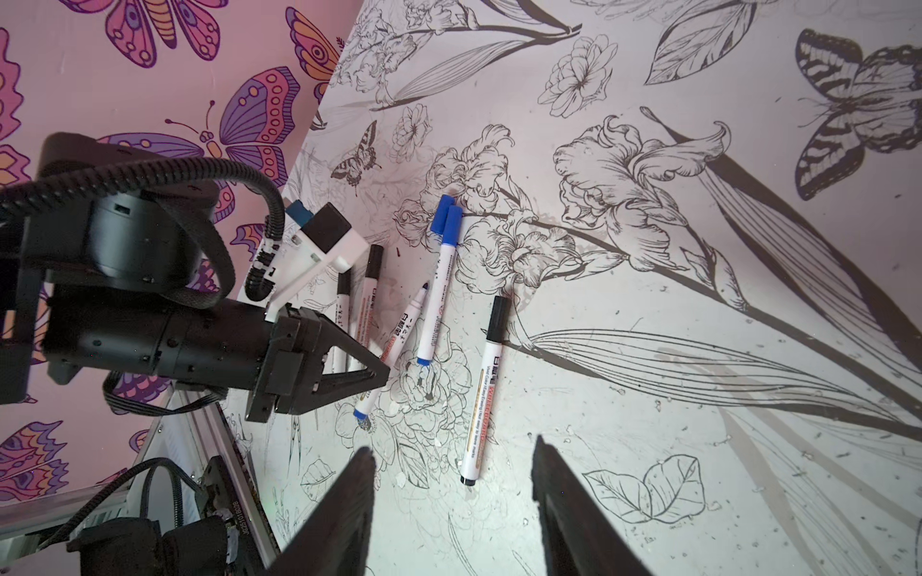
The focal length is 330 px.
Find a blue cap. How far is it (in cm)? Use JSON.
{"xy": [446, 200], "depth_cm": 30.2}
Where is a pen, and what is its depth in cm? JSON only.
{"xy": [472, 461], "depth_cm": 24.6}
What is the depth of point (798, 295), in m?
0.176
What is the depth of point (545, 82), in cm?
28.0
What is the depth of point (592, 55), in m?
0.261
